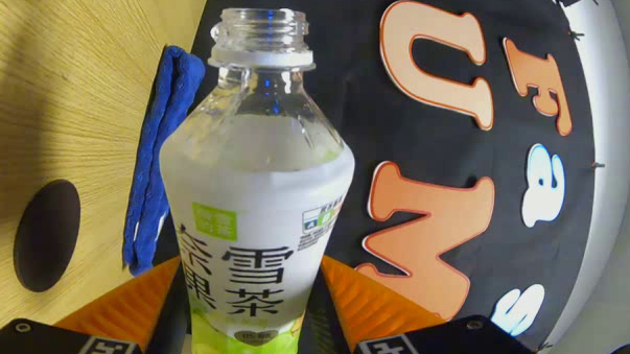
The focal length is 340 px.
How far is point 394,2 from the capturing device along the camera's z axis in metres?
0.604

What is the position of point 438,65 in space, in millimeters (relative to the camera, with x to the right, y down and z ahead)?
(263, -241, 621)

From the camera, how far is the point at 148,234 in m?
0.400

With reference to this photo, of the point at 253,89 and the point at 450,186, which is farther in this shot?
the point at 450,186

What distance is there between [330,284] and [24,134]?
0.158m

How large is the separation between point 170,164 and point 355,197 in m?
0.489

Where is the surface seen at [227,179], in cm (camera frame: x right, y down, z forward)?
(-1.9, 0.1, 7.3)

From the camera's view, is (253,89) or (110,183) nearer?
(253,89)

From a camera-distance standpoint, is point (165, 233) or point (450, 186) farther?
point (450, 186)

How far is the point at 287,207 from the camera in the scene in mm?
78

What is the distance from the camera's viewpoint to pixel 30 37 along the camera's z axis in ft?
0.311

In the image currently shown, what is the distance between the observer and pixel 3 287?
0.362ft

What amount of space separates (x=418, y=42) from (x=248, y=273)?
659 mm

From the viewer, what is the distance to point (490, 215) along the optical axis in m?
0.649

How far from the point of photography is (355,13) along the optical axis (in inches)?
22.66

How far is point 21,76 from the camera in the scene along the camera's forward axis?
0.098m

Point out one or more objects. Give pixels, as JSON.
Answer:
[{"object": "water bottle", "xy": [255, 196]}]

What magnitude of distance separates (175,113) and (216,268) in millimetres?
360
